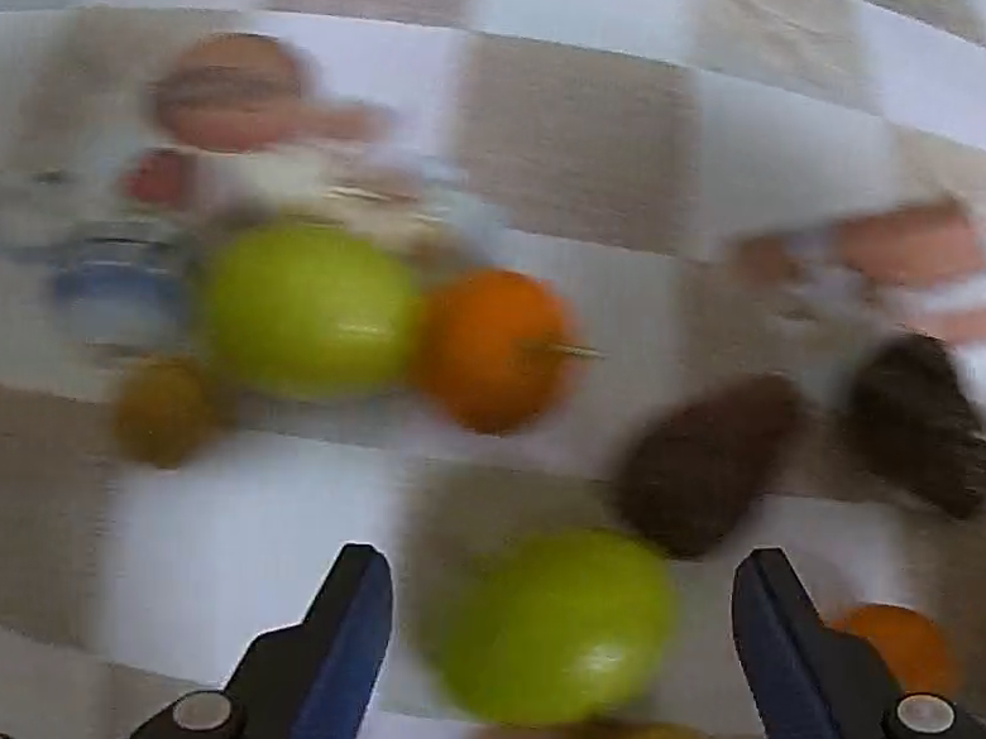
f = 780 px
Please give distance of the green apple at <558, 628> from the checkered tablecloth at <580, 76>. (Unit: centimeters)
14.9 cm
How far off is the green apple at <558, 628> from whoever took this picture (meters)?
0.141 m
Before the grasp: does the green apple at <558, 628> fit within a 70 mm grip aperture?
yes
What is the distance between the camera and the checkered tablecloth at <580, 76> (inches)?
8.3 in
